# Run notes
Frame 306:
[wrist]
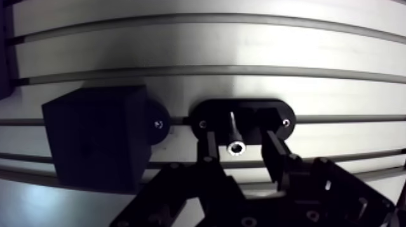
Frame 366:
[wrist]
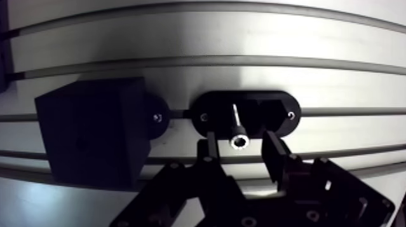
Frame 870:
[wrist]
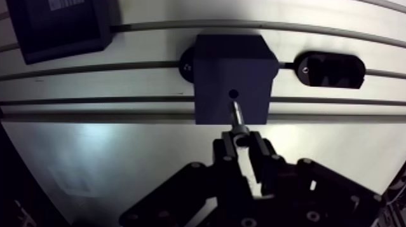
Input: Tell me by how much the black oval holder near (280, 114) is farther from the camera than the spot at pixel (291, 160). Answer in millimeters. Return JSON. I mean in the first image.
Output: {"estimate_mm": 90}
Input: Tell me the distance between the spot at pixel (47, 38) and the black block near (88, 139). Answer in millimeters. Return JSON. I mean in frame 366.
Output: {"estimate_mm": 130}
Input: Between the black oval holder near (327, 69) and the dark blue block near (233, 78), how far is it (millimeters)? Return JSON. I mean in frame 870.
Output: {"estimate_mm": 124}
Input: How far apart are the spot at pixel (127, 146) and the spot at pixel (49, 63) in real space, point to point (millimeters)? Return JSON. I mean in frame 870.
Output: {"estimate_mm": 171}
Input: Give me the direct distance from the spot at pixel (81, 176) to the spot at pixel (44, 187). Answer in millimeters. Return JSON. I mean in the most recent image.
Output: {"estimate_mm": 137}
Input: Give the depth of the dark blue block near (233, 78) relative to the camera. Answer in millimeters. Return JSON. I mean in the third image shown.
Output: {"estimate_mm": 221}
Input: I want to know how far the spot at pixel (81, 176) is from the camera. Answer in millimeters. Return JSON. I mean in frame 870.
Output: {"estimate_mm": 412}
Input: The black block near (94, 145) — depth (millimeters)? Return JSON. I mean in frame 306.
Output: {"estimate_mm": 175}
